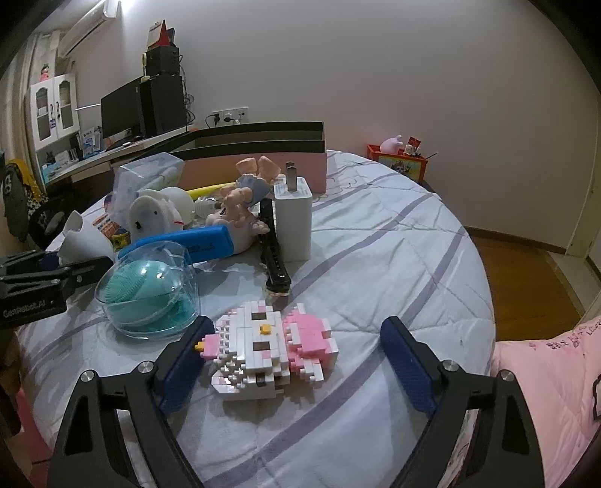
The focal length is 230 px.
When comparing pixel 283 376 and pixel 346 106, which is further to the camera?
pixel 346 106

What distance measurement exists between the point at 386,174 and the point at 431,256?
0.190m

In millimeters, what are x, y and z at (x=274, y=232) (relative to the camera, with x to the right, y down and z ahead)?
(-14, -16, 155)

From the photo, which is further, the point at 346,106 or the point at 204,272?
the point at 346,106

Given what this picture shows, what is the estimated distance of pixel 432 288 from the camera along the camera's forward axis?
12.7 centimetres

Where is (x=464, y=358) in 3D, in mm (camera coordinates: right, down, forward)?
(87, 52, 87)

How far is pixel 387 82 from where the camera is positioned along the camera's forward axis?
95.5 centimetres

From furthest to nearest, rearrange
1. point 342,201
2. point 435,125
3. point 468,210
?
point 468,210, point 435,125, point 342,201

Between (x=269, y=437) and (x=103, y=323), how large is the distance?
124 mm

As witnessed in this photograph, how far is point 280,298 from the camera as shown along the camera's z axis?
0.420ft

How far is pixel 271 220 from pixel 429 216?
158mm

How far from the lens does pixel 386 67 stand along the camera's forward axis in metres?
0.897

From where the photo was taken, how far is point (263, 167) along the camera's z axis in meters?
0.153

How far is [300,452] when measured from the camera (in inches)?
2.51

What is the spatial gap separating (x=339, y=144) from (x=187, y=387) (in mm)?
1415

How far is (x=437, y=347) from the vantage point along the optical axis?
95mm

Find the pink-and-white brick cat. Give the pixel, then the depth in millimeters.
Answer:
(272, 347), 83 millimeters

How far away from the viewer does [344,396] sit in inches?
3.23
